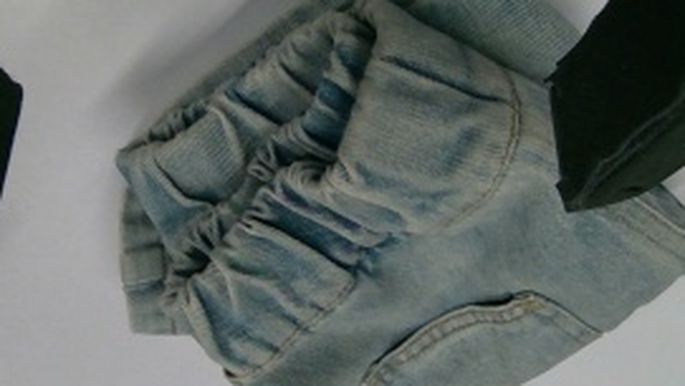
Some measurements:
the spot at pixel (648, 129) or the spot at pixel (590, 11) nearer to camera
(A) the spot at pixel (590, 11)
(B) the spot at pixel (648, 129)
(B) the spot at pixel (648, 129)
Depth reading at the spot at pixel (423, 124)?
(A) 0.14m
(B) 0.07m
(A) 0.14m
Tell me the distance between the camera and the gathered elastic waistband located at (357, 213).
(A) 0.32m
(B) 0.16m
(B) 0.16m
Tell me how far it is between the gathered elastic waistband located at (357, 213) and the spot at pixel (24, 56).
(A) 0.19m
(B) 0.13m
(B) 0.13m
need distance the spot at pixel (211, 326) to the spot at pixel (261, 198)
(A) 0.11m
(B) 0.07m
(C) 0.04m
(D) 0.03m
(C) 0.04m
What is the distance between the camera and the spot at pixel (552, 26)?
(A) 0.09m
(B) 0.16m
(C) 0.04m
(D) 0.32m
(B) 0.16m
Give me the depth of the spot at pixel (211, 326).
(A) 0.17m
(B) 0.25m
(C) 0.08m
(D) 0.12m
(A) 0.17m
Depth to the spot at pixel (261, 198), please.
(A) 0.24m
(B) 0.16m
(B) 0.16m
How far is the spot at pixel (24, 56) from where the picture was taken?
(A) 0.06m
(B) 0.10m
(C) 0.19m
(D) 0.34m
(C) 0.19m
